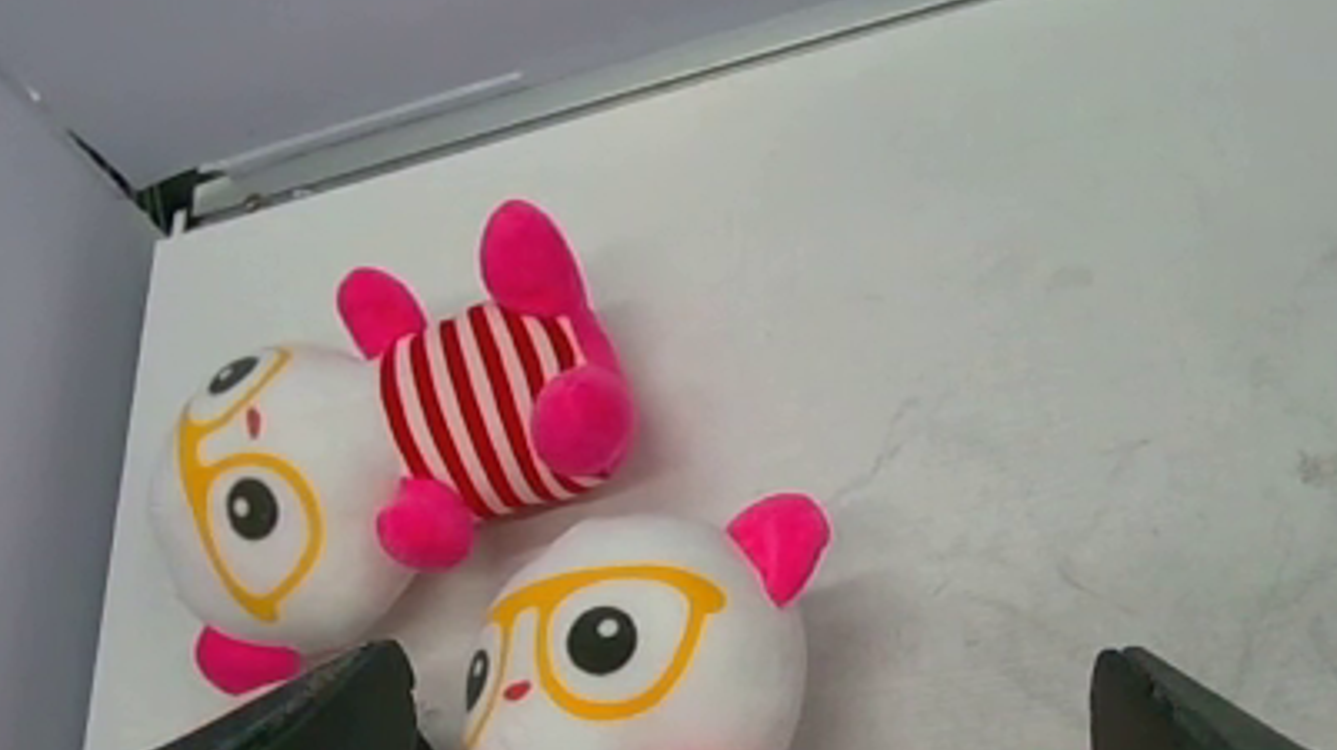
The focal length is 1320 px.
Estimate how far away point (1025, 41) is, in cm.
55.6
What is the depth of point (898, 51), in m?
0.572
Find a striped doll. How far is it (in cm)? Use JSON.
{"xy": [321, 475], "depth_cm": 45.0}
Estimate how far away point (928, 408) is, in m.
0.486
